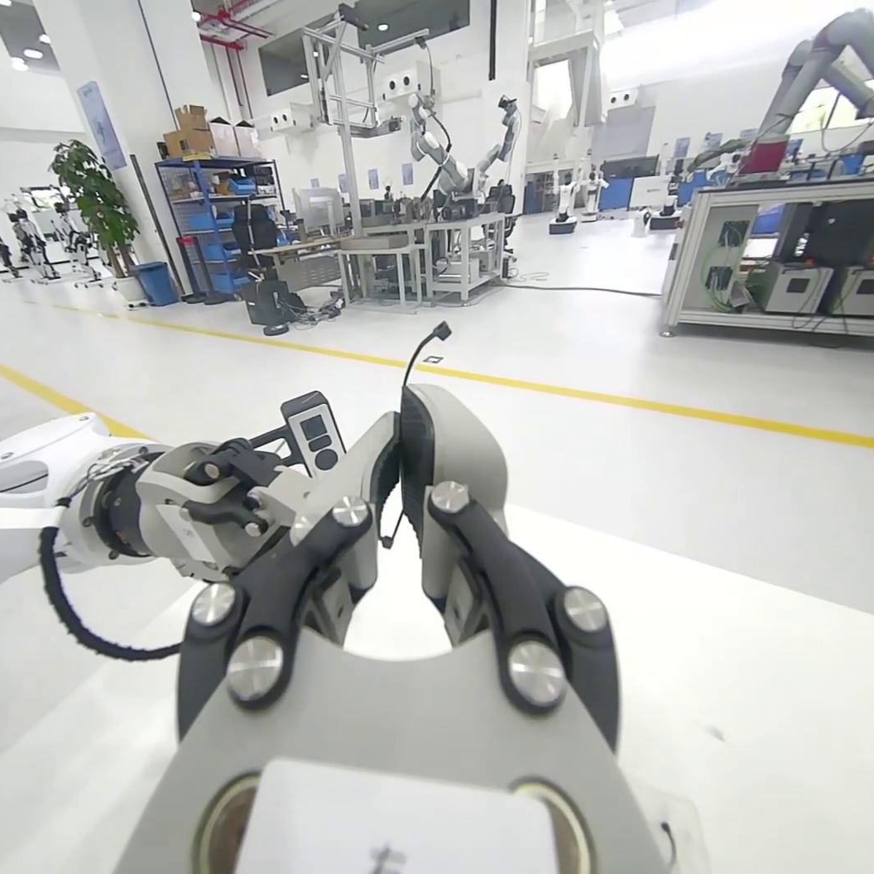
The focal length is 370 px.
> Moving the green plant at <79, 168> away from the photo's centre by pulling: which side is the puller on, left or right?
Left.
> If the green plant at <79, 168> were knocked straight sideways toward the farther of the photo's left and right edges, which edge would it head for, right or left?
Right.
